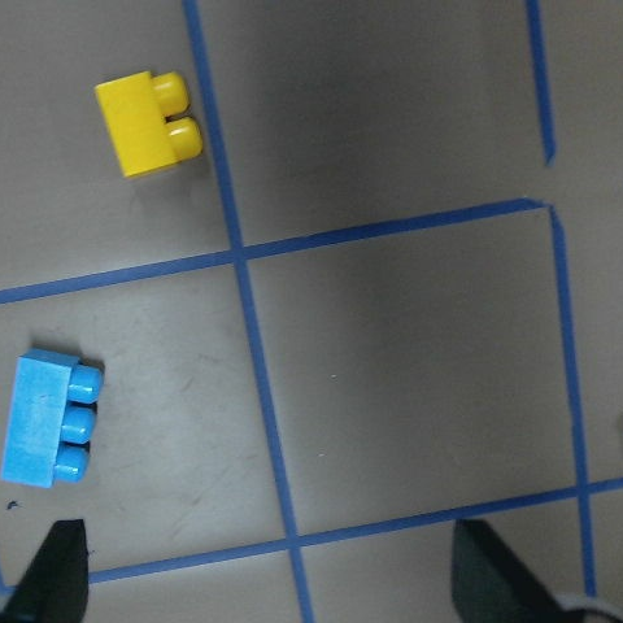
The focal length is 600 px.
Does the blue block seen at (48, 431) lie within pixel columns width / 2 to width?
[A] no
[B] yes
[A] no
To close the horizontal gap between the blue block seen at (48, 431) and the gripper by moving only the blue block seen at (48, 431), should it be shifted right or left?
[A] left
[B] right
[B] right
